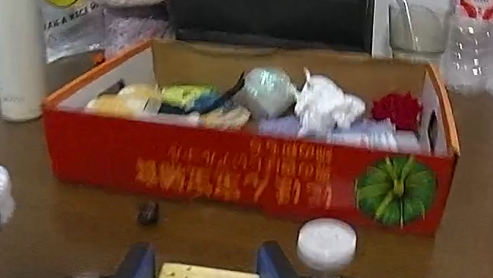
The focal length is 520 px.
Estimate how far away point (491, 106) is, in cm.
60.2
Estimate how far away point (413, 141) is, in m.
0.403
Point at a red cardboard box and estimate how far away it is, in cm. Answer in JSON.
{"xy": [302, 178], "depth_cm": 36.8}
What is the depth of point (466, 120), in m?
0.563
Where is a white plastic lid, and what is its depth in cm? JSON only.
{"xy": [326, 241], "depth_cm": 34.6}
